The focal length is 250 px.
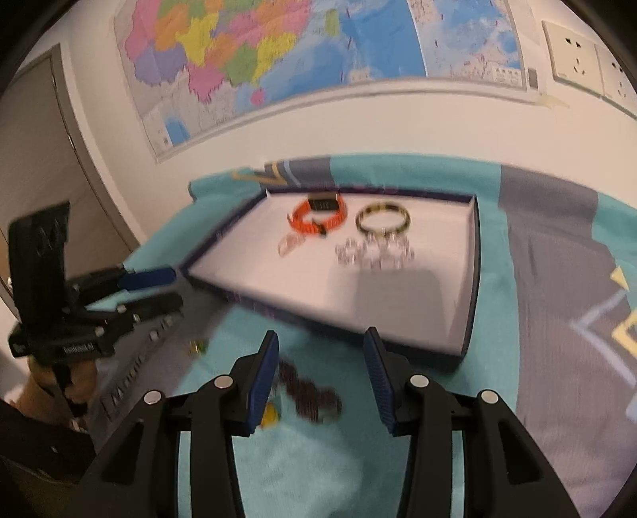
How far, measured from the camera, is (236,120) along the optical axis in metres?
0.387

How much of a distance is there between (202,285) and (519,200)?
410 millimetres

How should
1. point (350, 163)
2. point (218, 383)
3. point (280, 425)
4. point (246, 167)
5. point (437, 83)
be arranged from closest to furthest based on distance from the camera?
point (218, 383) < point (280, 425) < point (437, 83) < point (350, 163) < point (246, 167)

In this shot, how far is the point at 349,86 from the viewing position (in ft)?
0.873

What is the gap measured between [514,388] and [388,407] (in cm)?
11.5

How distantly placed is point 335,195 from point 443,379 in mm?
239

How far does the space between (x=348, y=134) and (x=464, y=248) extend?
0.792ft

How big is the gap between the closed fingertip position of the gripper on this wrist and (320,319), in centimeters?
3.2

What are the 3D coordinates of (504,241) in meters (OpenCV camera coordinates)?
(0.188, -0.035, 0.195)

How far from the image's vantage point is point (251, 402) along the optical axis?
7.1 centimetres

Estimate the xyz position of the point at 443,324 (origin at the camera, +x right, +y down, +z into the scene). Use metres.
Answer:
(0.092, 0.037, 0.161)

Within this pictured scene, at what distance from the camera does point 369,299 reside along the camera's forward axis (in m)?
0.198

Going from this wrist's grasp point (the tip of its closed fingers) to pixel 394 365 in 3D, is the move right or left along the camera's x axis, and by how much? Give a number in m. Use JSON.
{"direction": "right", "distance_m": 0.029}

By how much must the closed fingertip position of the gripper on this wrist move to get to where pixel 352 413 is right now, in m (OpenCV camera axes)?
(0.020, 0.051, 0.007)

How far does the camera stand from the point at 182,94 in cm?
37.8

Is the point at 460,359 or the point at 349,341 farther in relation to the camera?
the point at 349,341

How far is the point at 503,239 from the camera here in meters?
0.197

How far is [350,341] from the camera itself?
16.3 centimetres

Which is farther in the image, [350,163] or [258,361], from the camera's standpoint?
[350,163]

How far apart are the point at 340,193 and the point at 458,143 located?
0.181m

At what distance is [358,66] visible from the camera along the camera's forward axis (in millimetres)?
237

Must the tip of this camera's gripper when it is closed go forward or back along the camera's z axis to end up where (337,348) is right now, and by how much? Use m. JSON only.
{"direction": "forward", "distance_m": 0.045}

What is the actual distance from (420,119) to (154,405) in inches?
14.62

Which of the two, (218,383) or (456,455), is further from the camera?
(456,455)

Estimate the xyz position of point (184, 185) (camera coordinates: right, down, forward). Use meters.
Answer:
(-0.415, -0.274, 0.628)

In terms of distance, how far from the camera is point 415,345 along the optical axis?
0.128 meters

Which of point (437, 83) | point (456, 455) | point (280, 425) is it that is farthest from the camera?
point (437, 83)
